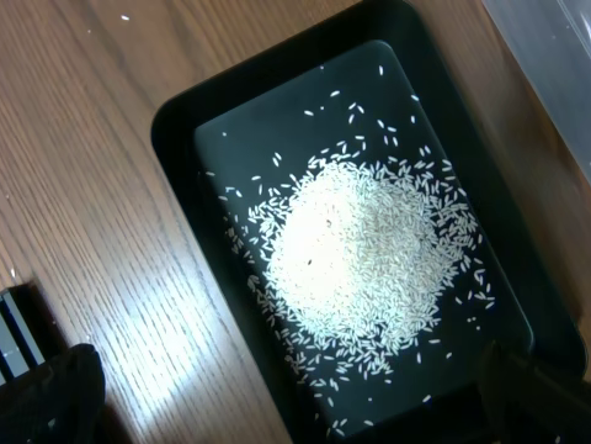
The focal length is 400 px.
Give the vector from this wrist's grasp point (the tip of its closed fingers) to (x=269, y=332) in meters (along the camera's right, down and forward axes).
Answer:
(-0.016, 0.045, 0.191)

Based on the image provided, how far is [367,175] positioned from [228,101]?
111 mm

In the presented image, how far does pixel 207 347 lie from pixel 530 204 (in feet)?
0.826

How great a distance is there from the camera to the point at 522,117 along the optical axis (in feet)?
0.929

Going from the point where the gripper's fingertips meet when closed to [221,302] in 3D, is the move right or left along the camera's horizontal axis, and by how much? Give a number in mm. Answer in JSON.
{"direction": "left", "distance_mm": 51}

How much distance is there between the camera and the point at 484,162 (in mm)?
263

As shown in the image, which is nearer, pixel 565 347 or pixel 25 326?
pixel 565 347

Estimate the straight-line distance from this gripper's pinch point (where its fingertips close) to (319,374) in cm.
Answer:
20.5

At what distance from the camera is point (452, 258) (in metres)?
0.282

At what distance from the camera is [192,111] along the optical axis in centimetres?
27.3

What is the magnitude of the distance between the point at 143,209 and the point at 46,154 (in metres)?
0.086

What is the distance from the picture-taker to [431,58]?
25.8cm

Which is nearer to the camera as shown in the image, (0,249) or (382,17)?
(382,17)

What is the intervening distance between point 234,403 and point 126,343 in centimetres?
9.2

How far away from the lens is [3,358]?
280 millimetres

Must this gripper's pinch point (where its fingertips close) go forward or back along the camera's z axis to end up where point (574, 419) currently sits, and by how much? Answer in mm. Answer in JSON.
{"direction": "back", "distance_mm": 33}

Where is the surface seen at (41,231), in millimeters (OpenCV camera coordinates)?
(-192, 7, 295)

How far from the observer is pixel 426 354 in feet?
0.928

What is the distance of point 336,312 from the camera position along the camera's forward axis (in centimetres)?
28.4

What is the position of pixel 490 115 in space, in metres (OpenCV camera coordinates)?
(0.138, -0.075, 0.284)

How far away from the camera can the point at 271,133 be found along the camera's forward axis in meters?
0.286

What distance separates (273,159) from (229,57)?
0.082 m

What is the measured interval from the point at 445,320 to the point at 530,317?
5.8cm

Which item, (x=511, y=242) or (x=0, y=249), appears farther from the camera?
(x=0, y=249)

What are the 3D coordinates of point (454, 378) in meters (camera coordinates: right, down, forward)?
(0.112, 0.110, 0.282)
